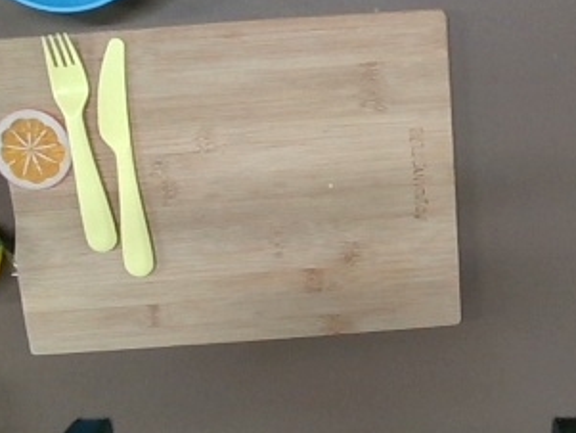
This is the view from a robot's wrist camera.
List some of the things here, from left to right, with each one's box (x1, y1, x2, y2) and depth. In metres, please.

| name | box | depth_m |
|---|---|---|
| yellow fork | [42, 33, 117, 251] | 0.519 |
| yellow knife | [98, 38, 155, 276] | 0.527 |

